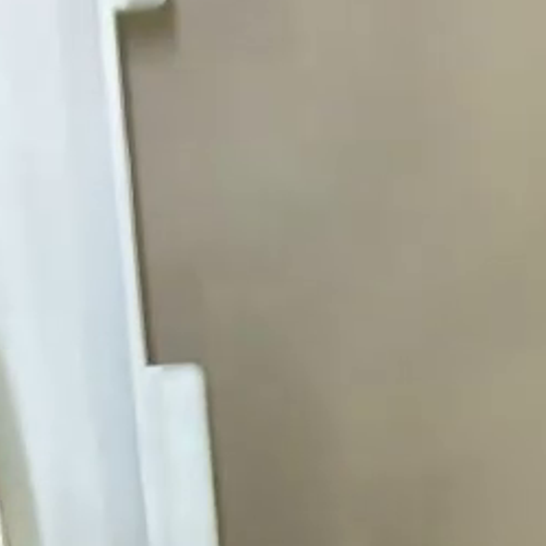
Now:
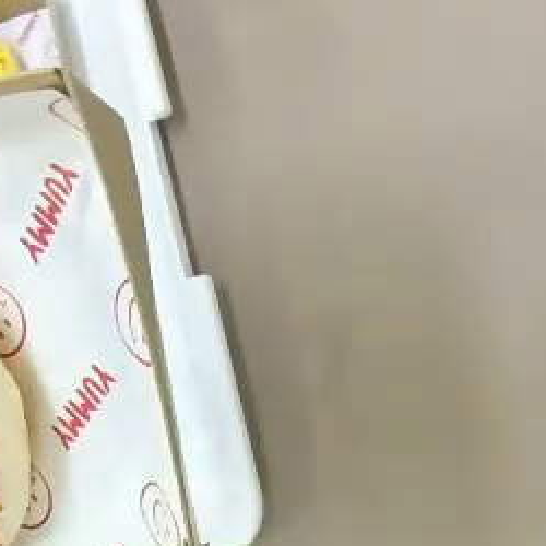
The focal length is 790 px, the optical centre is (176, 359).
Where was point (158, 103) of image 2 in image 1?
out of view
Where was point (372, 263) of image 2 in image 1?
[515, 382]
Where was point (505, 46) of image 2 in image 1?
out of view
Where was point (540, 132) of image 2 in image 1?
out of view
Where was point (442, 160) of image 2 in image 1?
out of view
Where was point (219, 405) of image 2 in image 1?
out of view
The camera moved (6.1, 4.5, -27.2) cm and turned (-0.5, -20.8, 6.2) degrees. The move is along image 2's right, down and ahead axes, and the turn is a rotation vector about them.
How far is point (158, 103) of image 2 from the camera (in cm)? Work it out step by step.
Same point in image 1: out of view, so can't triangulate
Estimated depth ≈ 45.3 cm
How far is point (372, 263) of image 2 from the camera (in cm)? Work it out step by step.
Same point in image 1: (515, 382)
Lens distortion: too large to triangulate
Estimated depth ≈ 44.3 cm
